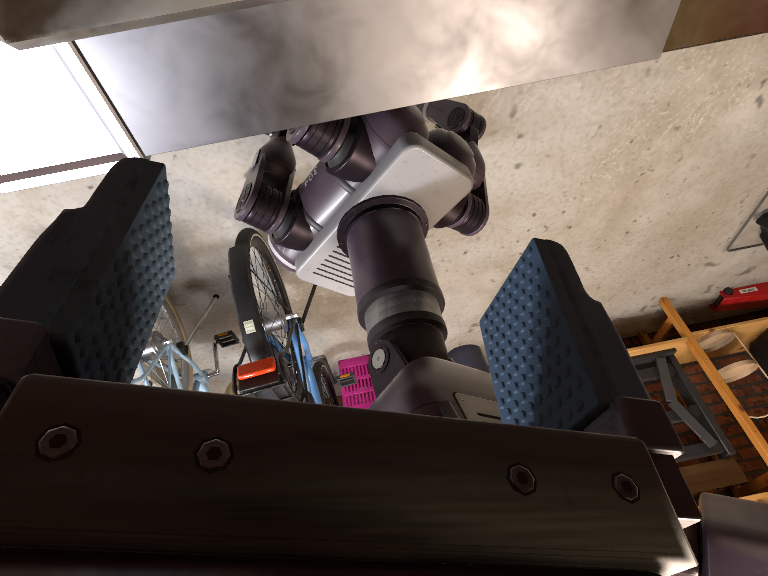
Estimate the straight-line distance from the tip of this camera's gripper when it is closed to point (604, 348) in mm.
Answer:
69

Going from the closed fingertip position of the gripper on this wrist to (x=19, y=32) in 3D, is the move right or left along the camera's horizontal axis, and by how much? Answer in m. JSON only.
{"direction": "left", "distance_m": 0.126}

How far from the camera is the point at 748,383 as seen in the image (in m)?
2.673

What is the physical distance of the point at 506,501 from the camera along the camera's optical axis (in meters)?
0.064

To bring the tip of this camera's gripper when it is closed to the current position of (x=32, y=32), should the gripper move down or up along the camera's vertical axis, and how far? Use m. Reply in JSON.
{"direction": "up", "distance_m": 0.086}

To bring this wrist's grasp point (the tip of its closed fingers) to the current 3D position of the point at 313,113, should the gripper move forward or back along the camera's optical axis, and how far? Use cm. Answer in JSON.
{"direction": "forward", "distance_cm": 29.3}

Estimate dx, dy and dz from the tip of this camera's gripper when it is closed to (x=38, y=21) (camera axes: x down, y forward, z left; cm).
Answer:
(-8.9, 3.9, 11.8)

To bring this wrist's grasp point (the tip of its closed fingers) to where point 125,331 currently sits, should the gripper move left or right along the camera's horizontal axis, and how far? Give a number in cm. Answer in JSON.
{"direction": "left", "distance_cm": 4.6}

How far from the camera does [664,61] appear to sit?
1452 mm

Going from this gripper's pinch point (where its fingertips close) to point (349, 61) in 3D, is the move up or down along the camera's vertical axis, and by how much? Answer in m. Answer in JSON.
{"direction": "up", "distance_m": 0.183}

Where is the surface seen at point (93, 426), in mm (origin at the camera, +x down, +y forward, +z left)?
(17, 57, 36)

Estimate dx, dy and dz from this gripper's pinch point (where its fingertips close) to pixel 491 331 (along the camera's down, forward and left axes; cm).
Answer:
(2.3, 1.2, -4.3)

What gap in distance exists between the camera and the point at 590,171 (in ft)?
5.791

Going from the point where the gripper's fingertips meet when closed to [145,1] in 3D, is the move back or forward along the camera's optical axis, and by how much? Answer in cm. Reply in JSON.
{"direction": "forward", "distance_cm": 4.0}

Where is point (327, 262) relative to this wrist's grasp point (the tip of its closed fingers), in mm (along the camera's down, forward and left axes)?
(-48, 901, 117)

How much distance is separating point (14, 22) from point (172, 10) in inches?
2.22

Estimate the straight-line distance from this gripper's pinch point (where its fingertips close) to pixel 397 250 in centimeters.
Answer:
71.2

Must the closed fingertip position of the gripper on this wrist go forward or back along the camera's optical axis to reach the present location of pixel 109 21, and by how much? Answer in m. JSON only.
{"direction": "forward", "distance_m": 0.043}
